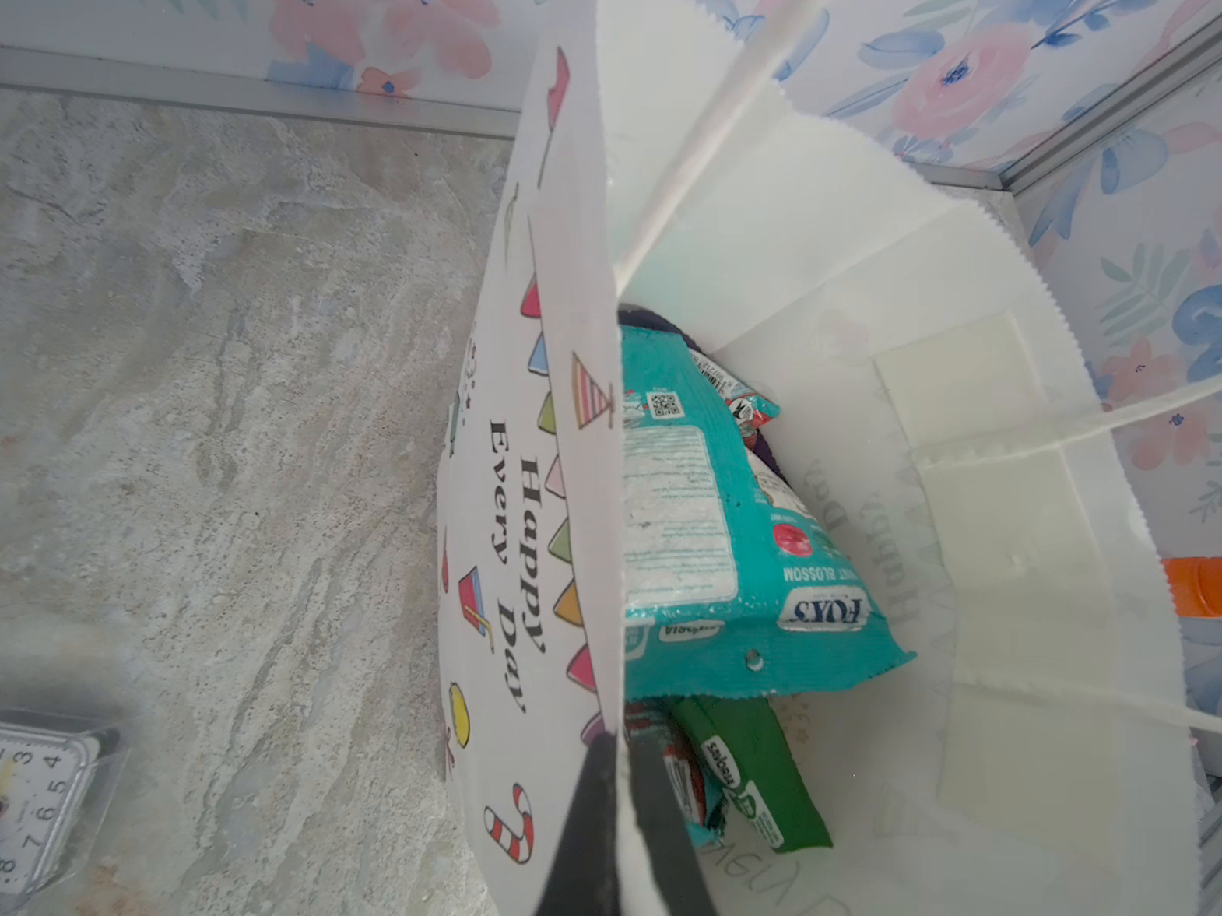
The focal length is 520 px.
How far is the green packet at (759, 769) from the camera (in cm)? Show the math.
Actual size ≈ 2.5 cm
Endpoints: (727, 791), (789, 750)
Size in the image = √((789 − 727)² + (791 − 750)²) = 74 px
Depth = focal length × actual size / size in the image = 520 × 2.5 / 74 = 17.6 cm
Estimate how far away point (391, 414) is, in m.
0.323
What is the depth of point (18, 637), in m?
0.240
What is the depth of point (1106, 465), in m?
0.146
